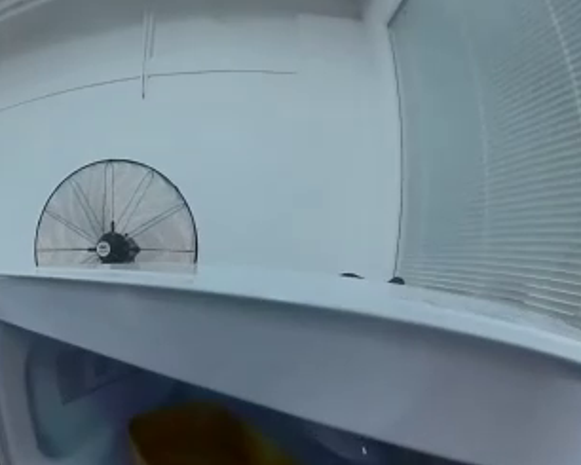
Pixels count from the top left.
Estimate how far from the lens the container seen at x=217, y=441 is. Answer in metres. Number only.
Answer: 0.22
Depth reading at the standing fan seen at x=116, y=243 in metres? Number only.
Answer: 1.12
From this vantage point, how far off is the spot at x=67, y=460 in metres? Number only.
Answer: 0.14
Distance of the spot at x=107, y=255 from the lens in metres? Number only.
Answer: 1.10
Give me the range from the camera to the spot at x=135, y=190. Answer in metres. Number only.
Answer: 1.35
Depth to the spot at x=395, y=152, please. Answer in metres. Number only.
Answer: 1.64
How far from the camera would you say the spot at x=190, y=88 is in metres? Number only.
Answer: 1.62
